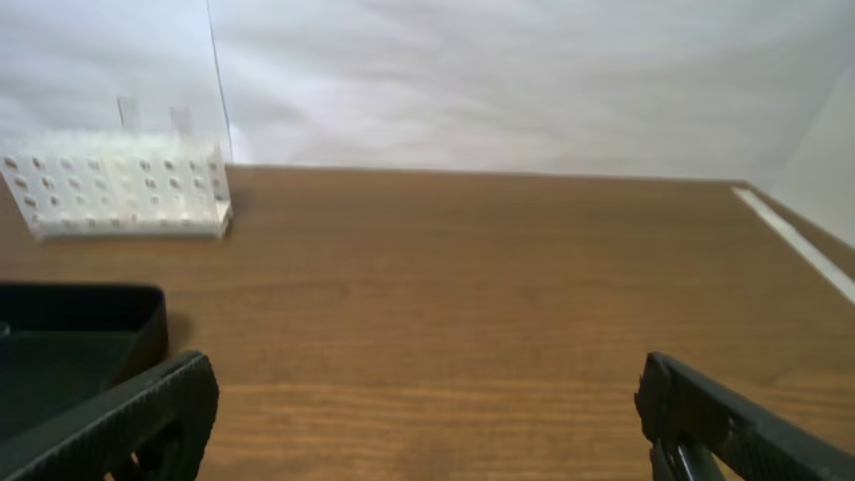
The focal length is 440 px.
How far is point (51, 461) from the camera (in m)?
0.059
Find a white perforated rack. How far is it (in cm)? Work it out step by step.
Location: (99, 182)
Edges: (115, 132), (115, 234)
Apparent span = 234 - 132 = 102 px
Physical span ≈ 10.0 cm
Depth = focal length * physical span / apparent span = 440 * 10.0 / 102 = 43.1 cm
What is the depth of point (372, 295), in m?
0.387
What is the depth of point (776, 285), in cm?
44.3
